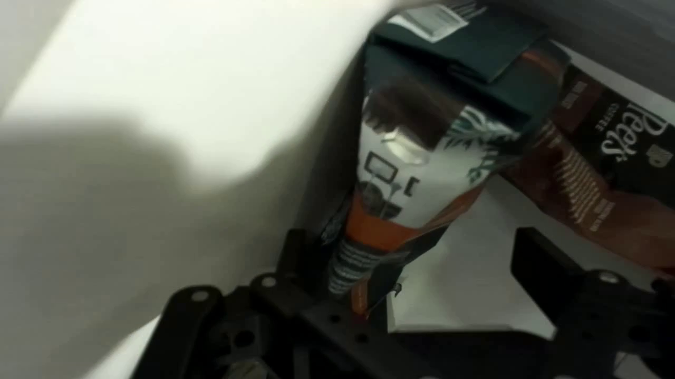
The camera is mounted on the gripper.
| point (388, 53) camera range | 13.6 centimetres |
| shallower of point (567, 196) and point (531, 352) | Point (531, 352) |
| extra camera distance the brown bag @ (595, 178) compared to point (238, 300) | 11.8 centimetres |
